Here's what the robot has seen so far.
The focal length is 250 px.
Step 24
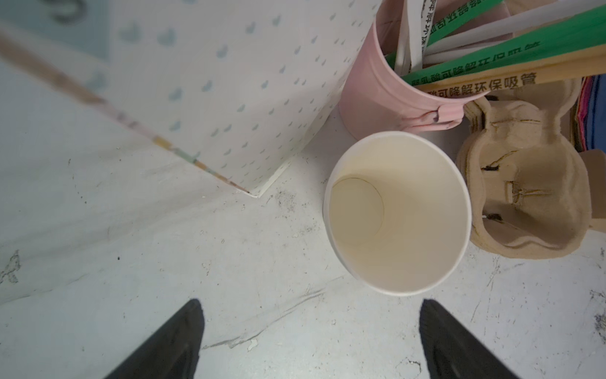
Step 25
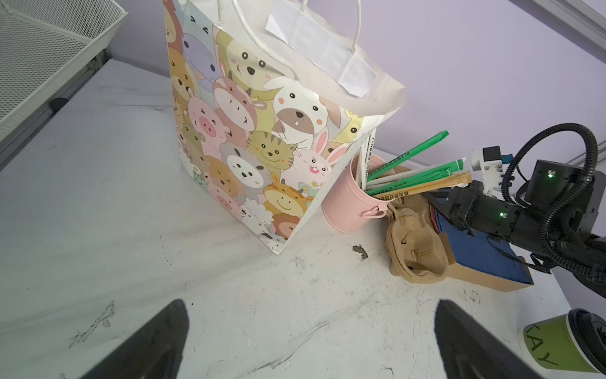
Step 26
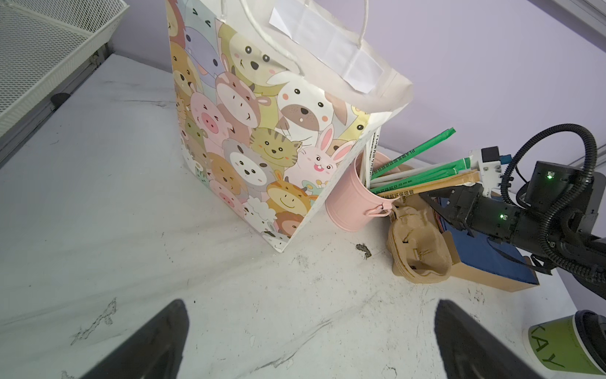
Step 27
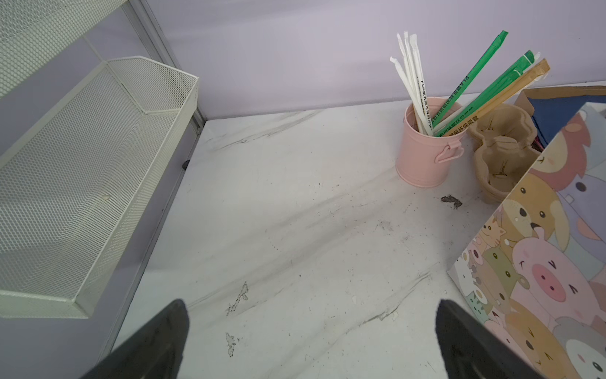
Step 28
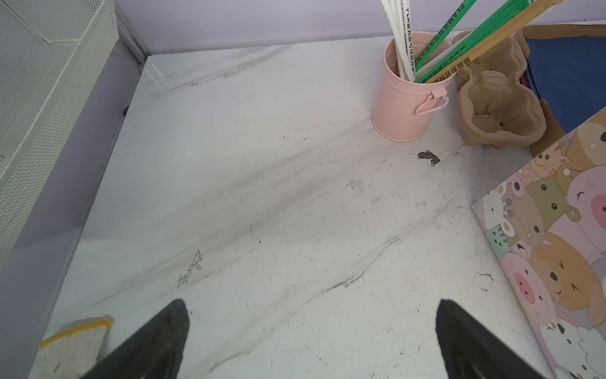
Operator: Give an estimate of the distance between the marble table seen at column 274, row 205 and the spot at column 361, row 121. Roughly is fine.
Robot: Around 0.20 m
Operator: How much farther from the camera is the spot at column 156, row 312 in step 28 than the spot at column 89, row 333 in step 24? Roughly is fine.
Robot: 0.10 m
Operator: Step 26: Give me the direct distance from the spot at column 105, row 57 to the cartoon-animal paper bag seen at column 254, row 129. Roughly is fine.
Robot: Around 0.45 m
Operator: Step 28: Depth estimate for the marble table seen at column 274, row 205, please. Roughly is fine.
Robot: Around 0.37 m
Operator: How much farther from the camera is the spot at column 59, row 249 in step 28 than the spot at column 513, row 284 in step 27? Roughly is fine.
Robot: 0.14 m
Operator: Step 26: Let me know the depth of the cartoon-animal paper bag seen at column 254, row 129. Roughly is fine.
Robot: Around 0.24 m
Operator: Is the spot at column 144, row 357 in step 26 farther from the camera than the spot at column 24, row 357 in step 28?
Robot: No
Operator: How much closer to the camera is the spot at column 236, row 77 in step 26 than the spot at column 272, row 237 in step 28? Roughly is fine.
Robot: 0.14 m
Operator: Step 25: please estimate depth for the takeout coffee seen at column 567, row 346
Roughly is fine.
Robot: Around 0.40 m
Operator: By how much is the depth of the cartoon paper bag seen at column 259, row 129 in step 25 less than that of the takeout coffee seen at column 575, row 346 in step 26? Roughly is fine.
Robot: 0.15 m
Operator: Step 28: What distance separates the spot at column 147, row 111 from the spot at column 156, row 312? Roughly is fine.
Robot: Around 0.33 m
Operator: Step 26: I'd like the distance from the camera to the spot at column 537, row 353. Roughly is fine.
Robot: Around 0.45 m
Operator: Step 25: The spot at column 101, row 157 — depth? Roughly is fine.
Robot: Around 0.39 m
